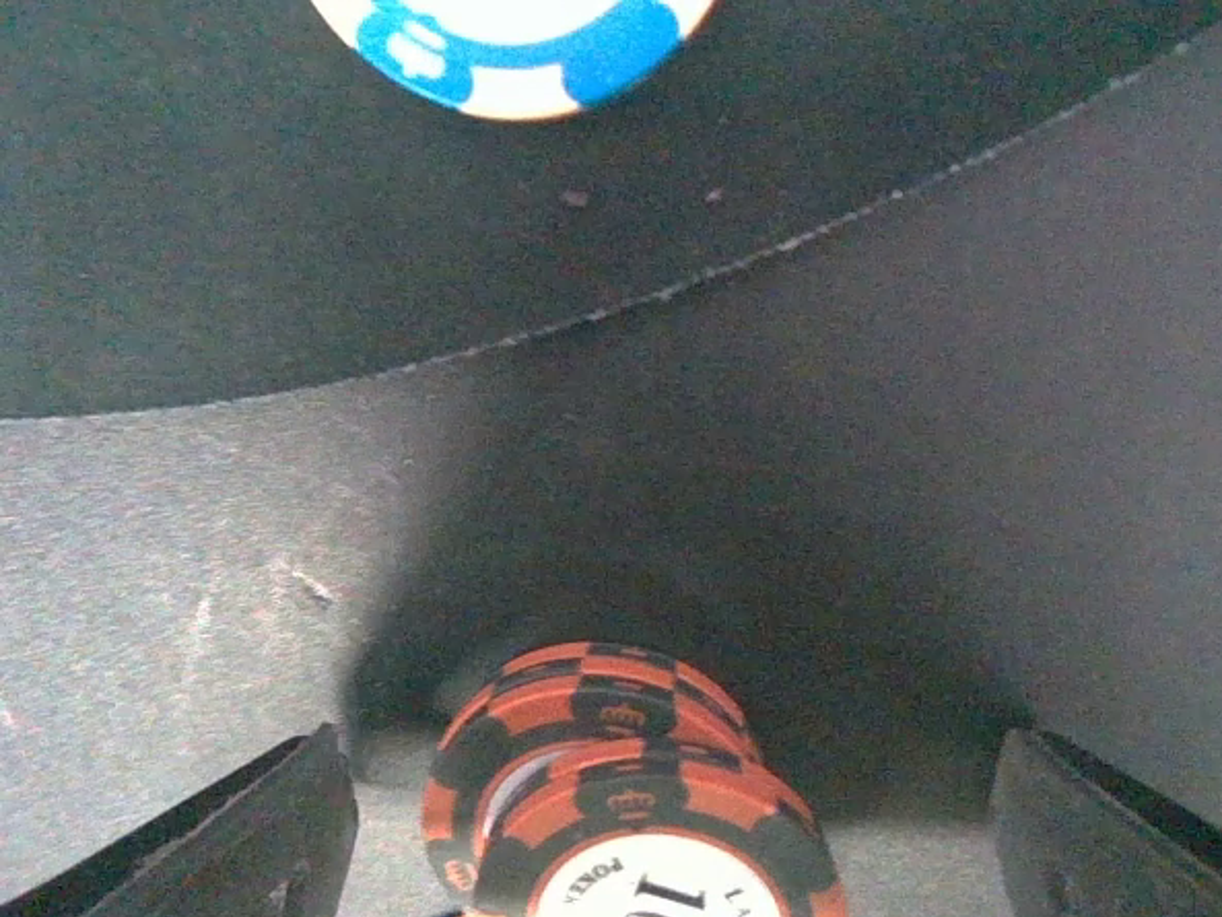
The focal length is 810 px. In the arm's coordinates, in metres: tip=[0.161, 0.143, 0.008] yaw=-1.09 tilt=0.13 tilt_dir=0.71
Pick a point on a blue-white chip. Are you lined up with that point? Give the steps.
Blue-white chip: at (505, 60)
Where the gripper would land: (674, 777)
Gap right in the picture ≈ -0.014 m
Gap up in the picture ≈ 0.075 m
Picture right, in the arm's axes = (cos(yaw), sin(yaw)) = (cos(-1.09), sin(-1.09)) = (0.462, -0.887)
Picture up, in the arm's axes = (-sin(yaw), cos(yaw)) = (0.887, 0.462)
Move = gap right × picture right + gap up × picture up = -0.014 × (0.462, -0.887) + 0.075 × (0.887, 0.462) = (0.060, 0.047) m
Goal = tip + move = (0.161, 0.143) + (0.060, 0.047) = (0.221, 0.190) m
Length of the move = √(0.060² + 0.047²) = 0.076 m
Lined up (within 0.02 m)? 0.076 ≥ 0.02, so no
